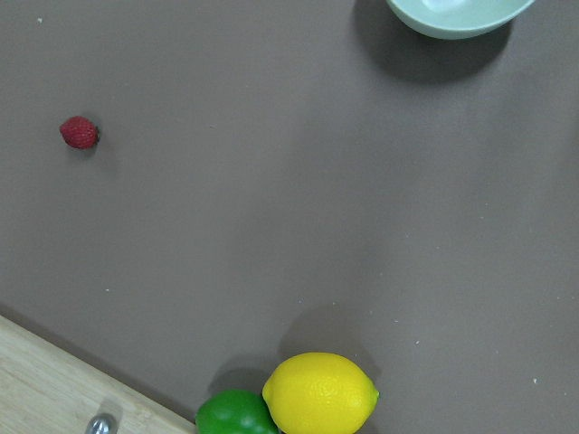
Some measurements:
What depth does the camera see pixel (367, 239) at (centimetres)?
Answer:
37.1
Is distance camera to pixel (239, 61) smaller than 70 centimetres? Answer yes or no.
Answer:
yes
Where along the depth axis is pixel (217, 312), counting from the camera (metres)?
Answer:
0.392
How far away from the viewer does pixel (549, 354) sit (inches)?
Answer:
13.5
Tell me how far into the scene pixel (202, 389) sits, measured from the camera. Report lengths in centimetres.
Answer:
39.2
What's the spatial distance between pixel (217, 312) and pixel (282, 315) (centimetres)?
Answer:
6.2
